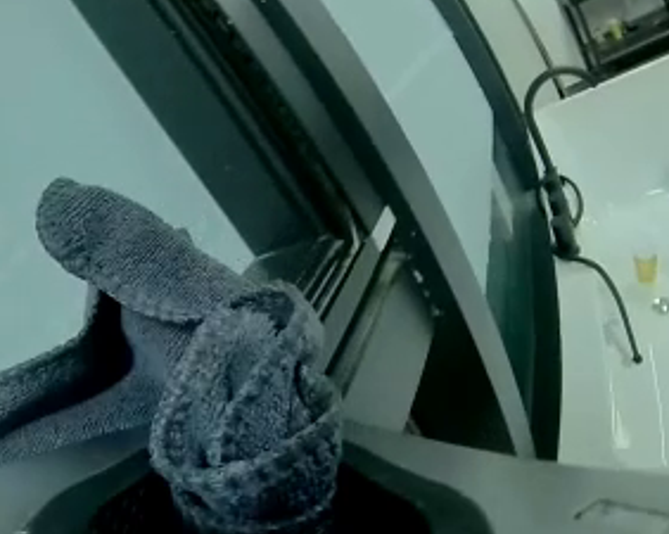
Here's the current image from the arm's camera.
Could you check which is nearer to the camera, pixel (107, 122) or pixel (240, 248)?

Pixel (107, 122)

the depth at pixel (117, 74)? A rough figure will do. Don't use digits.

One hundred sixty-two millimetres

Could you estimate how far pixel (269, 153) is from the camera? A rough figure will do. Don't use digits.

Two hundred millimetres

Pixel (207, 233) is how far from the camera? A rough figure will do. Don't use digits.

Two hundred six millimetres

